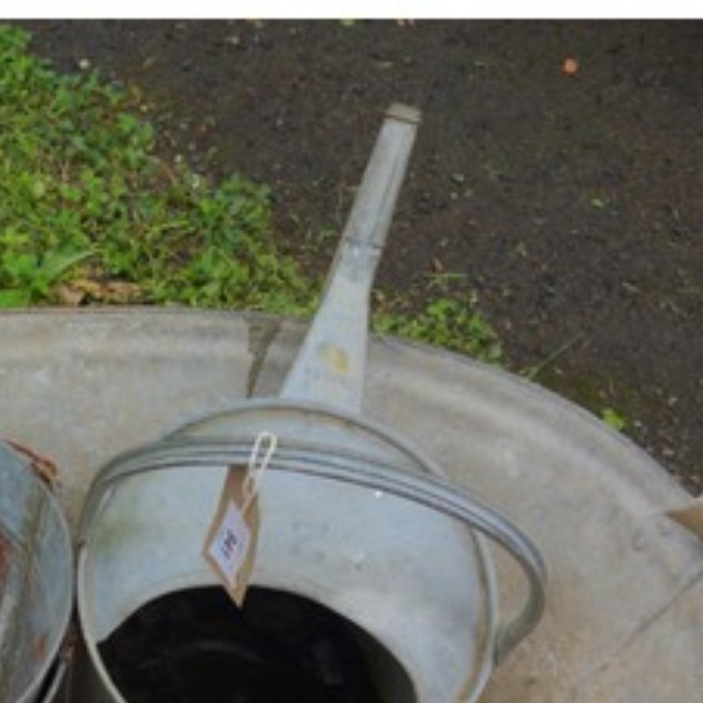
The paper auction tag near (x=237, y=521) — how wide is it in reality, in metres? 0.023 meters.
Find the distance between the watering can near (x=293, y=549) and the camera. Measure in metres. 1.216 meters.
